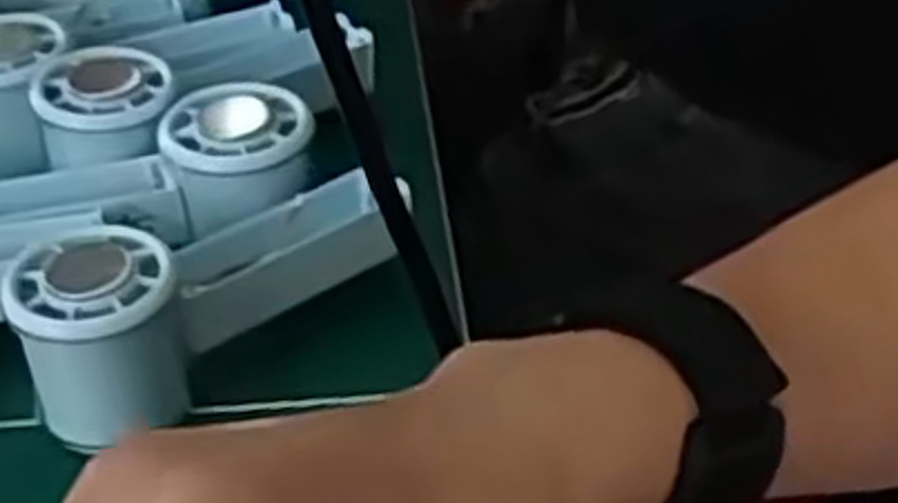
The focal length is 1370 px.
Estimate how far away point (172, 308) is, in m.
0.455
